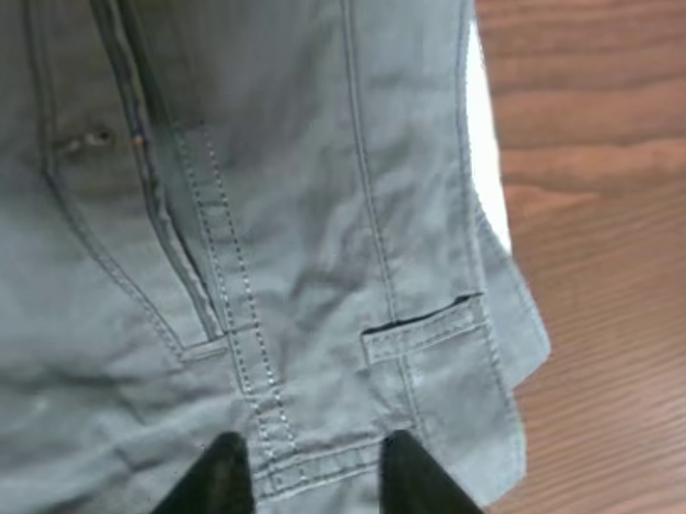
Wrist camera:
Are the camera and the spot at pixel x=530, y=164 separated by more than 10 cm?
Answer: Yes.
